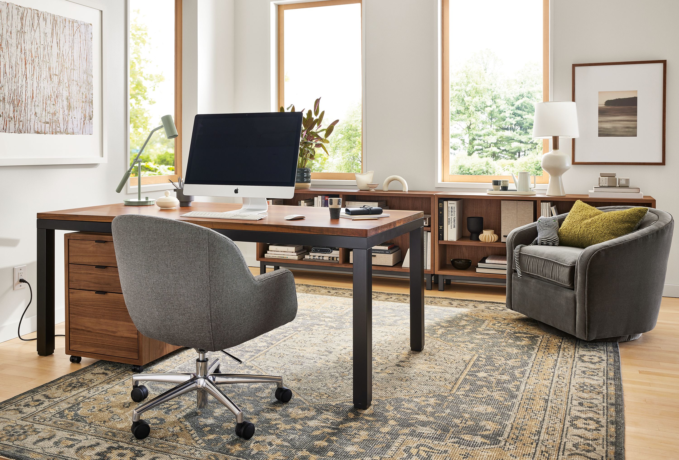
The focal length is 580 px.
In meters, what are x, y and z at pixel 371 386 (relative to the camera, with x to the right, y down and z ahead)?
(0.13, 0.66, 2.42)

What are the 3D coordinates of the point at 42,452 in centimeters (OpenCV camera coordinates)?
(-104, 77, 201)

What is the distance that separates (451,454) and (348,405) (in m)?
0.56

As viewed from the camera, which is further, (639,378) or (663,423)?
(639,378)

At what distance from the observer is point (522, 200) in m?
4.47

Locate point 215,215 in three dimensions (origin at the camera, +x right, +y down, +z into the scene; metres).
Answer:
(-0.60, -0.07, 2.79)

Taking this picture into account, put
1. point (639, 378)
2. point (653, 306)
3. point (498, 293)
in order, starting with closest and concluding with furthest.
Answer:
point (639, 378) < point (653, 306) < point (498, 293)

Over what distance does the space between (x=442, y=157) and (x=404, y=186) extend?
1.64 feet

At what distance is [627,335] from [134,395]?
2.63m

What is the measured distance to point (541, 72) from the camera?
15.6ft

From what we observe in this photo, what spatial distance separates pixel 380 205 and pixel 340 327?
1.55m

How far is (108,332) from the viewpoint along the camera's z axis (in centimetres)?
285

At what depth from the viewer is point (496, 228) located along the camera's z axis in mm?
4809

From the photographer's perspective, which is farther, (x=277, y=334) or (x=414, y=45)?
(x=414, y=45)

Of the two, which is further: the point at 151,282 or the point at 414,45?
the point at 414,45

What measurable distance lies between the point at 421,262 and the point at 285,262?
7.26 ft

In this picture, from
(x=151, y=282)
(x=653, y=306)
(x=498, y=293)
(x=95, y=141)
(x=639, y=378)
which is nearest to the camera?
(x=151, y=282)

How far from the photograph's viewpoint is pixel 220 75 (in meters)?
5.37

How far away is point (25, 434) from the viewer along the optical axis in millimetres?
2141

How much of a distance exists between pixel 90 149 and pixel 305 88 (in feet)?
7.62

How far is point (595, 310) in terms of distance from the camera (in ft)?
10.4

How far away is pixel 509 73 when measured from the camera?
15.9ft

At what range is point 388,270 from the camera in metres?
4.80
